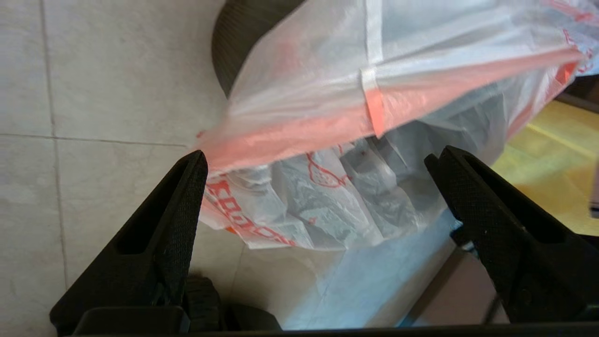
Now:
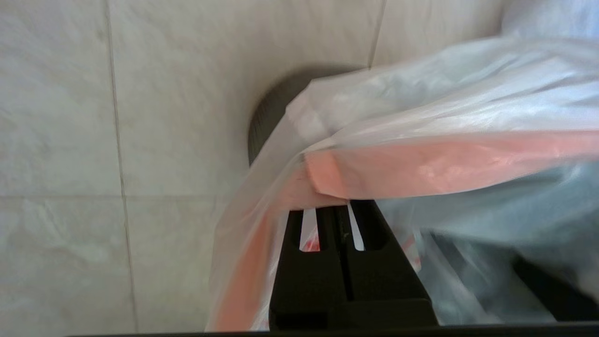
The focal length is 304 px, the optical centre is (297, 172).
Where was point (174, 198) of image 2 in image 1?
[110, 141]
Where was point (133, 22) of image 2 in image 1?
out of view
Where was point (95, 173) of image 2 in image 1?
[20, 111]
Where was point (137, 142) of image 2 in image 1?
[71, 81]
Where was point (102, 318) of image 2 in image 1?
[26, 261]
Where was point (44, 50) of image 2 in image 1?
out of view
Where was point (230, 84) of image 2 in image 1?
[173, 35]
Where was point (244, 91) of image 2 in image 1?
[186, 43]
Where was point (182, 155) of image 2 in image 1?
[120, 99]
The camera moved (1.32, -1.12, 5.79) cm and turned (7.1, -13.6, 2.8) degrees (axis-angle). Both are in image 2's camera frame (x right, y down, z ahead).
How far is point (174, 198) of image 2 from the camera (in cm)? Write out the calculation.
In image 1: (110, 141)
Lens distortion: small
Corrected for the turn = (110, 141) rotated by (-7.1, 13.6, -2.8) degrees = (198, 187)
Parallax in x = 198 - 174 = 24 px
Pixels from centre = 198 - 297 = -99 px
Depth = (focal length * move right - pixels from centre * move ahead) / parallax = (304 * 1.32 - (-99) * 5.79) / 24 = (401.28 - (-573.21)) / 24 = 974.49 / 24 = 40.6 cm
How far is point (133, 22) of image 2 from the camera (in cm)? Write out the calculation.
In image 1: out of view, so can't triangulate
Estimated depth ≈ 31.4 cm
